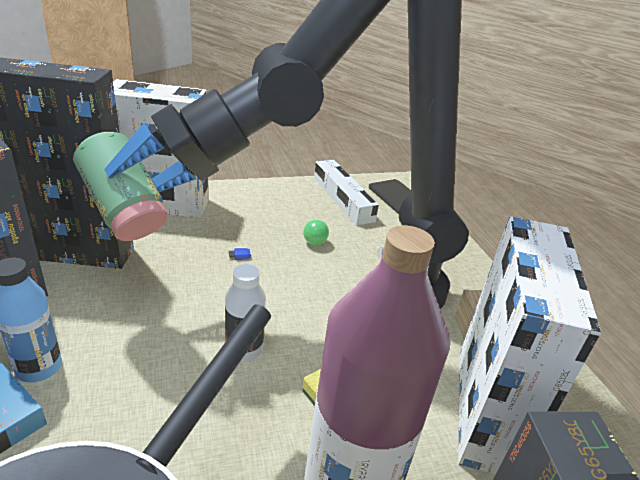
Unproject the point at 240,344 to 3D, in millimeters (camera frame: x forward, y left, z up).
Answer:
(473, 73, -96)

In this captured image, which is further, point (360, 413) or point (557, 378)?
point (557, 378)

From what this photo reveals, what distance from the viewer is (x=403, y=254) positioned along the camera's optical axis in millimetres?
314

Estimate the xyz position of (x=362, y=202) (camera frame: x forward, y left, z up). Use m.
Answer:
(0.909, -0.075, 0.066)

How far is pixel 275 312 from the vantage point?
2.330 ft

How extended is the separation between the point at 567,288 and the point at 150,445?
376 mm

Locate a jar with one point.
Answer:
[121, 192]

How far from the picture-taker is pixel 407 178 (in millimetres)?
1091

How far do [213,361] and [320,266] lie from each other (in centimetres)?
36.7

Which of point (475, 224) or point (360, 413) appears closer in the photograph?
point (360, 413)

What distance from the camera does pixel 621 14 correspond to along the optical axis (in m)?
2.490

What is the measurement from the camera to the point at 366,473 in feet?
1.287

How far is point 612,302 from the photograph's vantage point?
222.3 centimetres

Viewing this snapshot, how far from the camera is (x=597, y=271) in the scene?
2.409 metres

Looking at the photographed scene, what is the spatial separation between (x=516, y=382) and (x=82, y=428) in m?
0.435

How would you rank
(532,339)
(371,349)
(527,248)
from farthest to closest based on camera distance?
(527,248)
(532,339)
(371,349)

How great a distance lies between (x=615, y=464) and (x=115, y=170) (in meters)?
0.518

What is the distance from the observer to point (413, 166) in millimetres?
639
